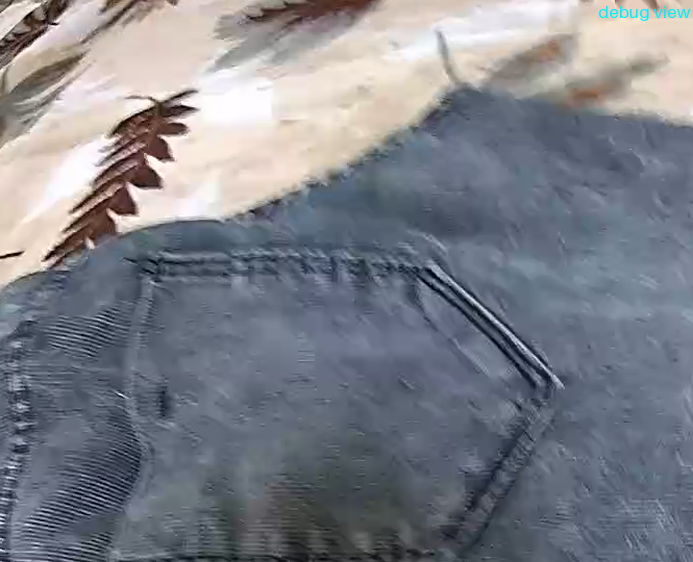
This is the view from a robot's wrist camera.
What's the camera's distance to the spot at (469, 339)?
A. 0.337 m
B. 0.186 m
B
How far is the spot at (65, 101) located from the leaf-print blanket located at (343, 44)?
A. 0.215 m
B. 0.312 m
A
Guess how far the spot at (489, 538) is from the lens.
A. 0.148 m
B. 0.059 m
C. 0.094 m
A
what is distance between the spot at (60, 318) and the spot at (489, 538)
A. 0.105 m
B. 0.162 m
B
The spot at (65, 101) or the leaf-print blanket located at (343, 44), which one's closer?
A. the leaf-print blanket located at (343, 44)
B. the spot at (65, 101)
A
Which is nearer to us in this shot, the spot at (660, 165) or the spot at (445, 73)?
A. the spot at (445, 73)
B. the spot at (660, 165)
B
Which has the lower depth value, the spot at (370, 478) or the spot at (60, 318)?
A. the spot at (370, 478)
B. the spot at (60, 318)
A
